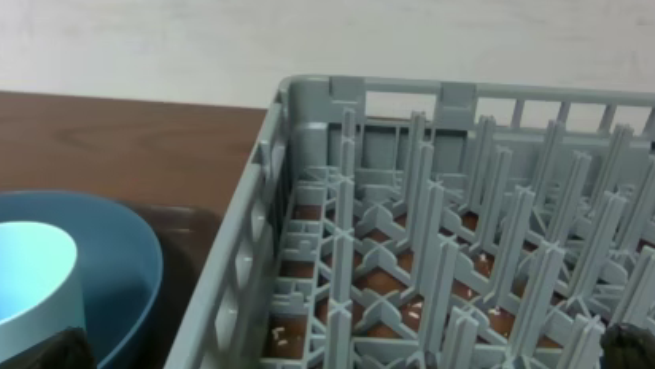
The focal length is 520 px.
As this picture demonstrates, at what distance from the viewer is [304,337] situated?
312mm

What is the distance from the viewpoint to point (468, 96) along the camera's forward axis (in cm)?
43.1

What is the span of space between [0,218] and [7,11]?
1.202ft

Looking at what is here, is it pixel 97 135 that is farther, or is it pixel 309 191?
pixel 97 135

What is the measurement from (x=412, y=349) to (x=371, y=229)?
0.13 meters

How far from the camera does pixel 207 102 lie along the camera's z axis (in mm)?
623

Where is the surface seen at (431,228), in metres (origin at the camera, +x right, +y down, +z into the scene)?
(0.067, 0.028, 0.328)

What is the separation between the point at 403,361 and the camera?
0.939ft

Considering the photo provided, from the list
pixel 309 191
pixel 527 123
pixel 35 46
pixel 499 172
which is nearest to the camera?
pixel 499 172

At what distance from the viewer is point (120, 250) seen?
0.34m

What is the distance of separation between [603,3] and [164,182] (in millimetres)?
472

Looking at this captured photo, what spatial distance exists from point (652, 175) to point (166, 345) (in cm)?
36.5

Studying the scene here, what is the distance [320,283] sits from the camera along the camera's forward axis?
0.35 metres

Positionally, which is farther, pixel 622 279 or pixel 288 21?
pixel 288 21

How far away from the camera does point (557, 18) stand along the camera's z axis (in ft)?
1.75

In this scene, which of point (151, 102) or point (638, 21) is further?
point (151, 102)

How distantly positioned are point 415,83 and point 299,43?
193mm

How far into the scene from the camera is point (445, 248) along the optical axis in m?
0.26

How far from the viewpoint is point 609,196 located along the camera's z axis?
1.014ft

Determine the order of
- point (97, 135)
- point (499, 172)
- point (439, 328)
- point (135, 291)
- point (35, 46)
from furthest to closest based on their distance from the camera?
point (35, 46)
point (97, 135)
point (499, 172)
point (135, 291)
point (439, 328)

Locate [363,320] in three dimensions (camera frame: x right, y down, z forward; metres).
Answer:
(0.022, 0.082, 0.311)

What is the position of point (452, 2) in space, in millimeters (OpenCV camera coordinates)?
(131, -191, 538)

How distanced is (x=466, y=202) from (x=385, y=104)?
0.11 meters
